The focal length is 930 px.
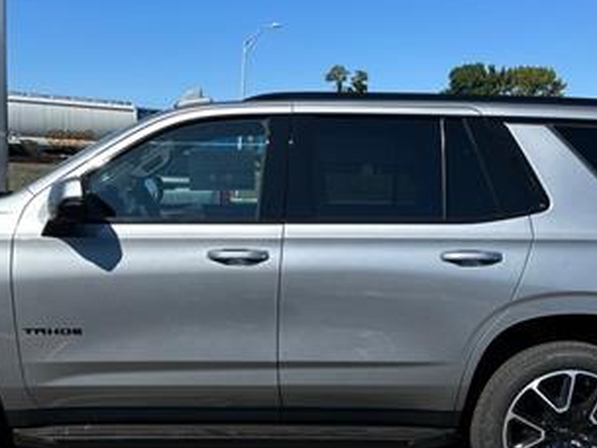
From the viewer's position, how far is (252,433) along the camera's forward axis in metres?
4.14

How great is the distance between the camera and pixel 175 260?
4051 millimetres

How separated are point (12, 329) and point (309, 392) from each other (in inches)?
53.1

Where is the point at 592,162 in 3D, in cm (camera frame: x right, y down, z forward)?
(136, -28, 433)

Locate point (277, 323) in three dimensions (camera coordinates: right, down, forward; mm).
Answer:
(-92, 440, 4085)

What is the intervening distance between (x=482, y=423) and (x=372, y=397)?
1.75 ft

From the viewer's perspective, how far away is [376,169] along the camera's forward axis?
4268 millimetres

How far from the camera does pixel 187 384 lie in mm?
4093

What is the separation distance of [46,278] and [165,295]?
0.53m

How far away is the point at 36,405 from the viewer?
4.13 m

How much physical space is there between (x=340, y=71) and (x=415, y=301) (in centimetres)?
5401

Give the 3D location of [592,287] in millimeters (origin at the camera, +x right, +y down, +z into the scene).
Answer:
(1312, 287, 4145)

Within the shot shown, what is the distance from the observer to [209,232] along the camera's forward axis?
4108 millimetres

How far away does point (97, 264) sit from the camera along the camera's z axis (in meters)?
4.05

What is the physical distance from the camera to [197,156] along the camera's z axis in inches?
167

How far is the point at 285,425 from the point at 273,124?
1.38m

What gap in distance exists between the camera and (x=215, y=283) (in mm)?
4050

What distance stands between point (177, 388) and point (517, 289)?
1580mm
